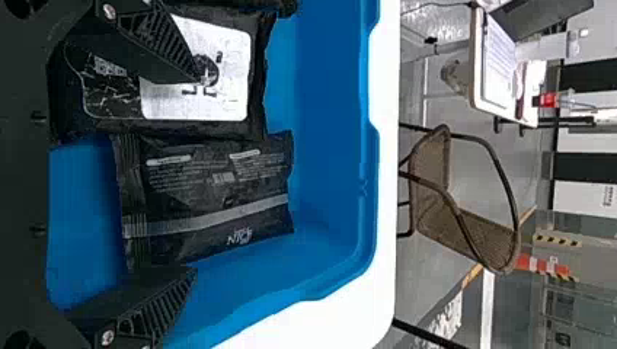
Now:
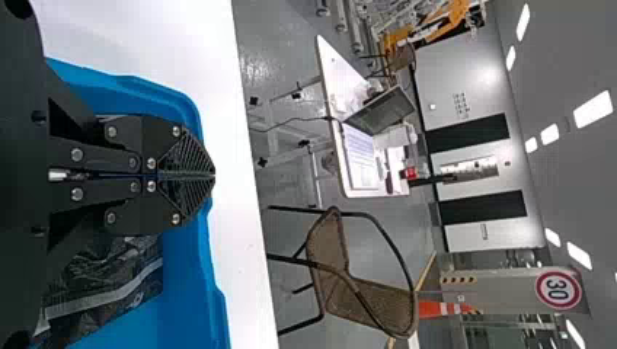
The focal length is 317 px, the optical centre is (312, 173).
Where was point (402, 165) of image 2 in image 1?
[538, 90]
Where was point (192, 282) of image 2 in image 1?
[347, 109]
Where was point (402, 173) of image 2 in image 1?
[535, 100]
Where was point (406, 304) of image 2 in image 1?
[507, 242]
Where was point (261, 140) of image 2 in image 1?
hidden
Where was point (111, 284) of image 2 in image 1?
moved
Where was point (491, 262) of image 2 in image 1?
[605, 231]
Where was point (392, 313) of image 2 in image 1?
[488, 247]
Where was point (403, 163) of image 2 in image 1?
[540, 88]
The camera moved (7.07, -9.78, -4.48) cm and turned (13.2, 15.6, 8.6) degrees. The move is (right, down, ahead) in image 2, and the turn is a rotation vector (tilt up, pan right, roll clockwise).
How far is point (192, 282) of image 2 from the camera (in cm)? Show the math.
In image 1: (347, 109)
Lens distortion: small
Without the rotation = (347, 109) rotated by (-13.2, -15.6, -8.6) degrees = (256, 185)
Shift in y = 185 − 282 = -97 px
Pixels from centre = 185 − 173 = 12 px
Depth = (focal length × move down − pixels from centre × move ahead) ÷ shift = (317 × (-9.78) − 12 × (-4.48)) ÷ (-97) = (-3100.26 − (-53.76)) ÷ (-97) = -3046.5 ÷ (-97) = 31.4 cm
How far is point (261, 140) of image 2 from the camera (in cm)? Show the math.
In image 1: hidden, so can't triangulate
Depth by eye ≈ 188.8 cm
